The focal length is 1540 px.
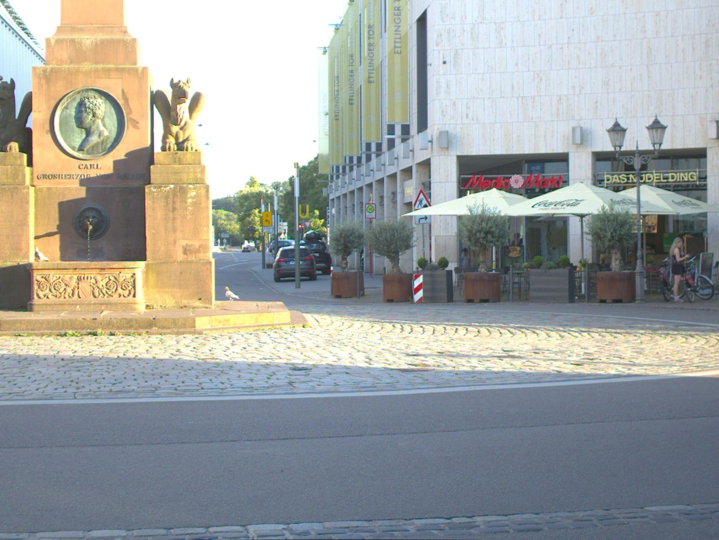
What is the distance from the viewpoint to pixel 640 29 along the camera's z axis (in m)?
47.6

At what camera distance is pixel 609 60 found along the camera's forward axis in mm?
48024

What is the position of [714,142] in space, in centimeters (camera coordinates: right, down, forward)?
(1068, -381, 4648)

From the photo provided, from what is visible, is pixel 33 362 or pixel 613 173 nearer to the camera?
pixel 33 362

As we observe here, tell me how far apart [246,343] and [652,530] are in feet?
39.3

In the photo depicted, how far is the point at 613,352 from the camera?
19.3 meters

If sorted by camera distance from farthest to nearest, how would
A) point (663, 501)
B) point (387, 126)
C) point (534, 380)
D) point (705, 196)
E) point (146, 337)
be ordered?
point (387, 126), point (705, 196), point (146, 337), point (534, 380), point (663, 501)

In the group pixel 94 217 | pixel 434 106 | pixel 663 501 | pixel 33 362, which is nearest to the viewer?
pixel 663 501

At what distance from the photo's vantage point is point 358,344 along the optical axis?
20048 mm

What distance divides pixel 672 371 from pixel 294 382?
4396 millimetres

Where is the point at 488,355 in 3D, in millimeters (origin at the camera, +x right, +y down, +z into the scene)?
(1552, 1017, 18554)

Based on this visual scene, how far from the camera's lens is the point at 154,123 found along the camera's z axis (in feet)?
75.7

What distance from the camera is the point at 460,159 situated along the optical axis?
49.8 meters

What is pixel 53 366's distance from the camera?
54.5 ft

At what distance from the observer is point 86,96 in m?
23.1

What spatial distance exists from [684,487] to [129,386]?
6.74m

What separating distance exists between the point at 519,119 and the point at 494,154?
148 centimetres

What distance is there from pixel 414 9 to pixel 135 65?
108 ft

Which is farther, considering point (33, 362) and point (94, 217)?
point (94, 217)

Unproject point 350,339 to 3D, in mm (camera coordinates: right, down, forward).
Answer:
(-115, 929, 20740)

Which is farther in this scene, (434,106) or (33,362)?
(434,106)

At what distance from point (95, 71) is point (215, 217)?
9.44 ft

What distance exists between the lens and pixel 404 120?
55249mm
